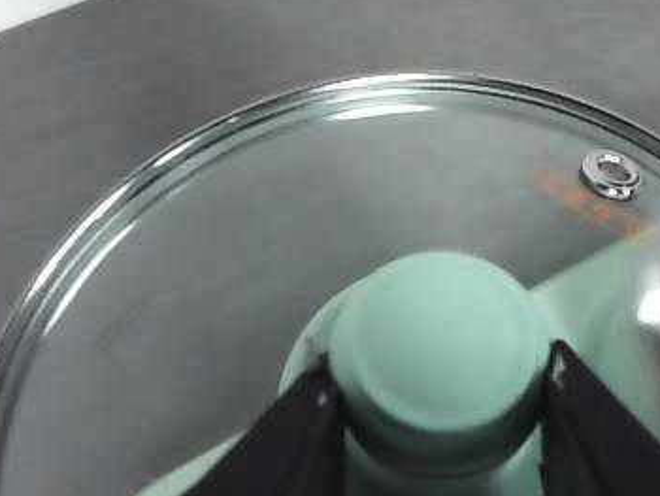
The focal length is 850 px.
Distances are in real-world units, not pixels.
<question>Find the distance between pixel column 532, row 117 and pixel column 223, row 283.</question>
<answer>The real-world distance between pixel column 532, row 117 and pixel column 223, row 283 is approximately 0.074 m.</answer>
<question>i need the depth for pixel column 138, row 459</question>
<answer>The camera sees pixel column 138, row 459 at a depth of 0.170 m.</answer>
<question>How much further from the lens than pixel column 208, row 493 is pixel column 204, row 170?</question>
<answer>The additional distance from the camera to pixel column 204, row 170, beyond pixel column 208, row 493, is 0.090 m.</answer>
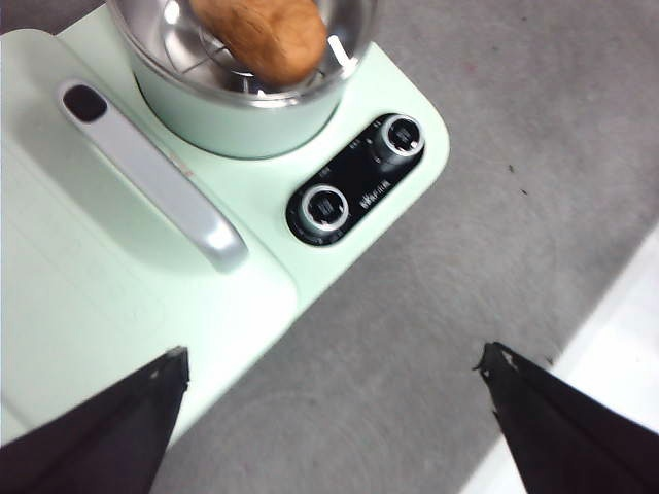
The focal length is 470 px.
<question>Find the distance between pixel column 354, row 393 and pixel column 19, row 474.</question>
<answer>The real-world distance between pixel column 354, row 393 and pixel column 19, row 474 is approximately 0.334 m.</answer>
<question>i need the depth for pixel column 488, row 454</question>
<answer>The camera sees pixel column 488, row 454 at a depth of 0.402 m.</answer>
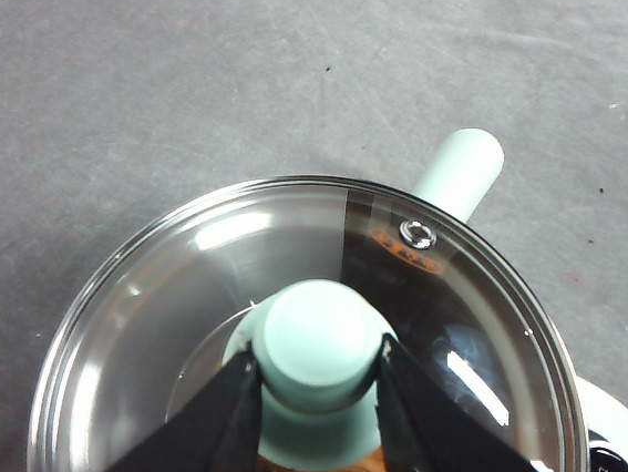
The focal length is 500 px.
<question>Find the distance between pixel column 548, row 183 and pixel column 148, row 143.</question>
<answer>The real-world distance between pixel column 548, row 183 and pixel column 148, row 143 is approximately 0.307 m.</answer>
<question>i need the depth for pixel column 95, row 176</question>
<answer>The camera sees pixel column 95, row 176 at a depth of 0.358 m.</answer>
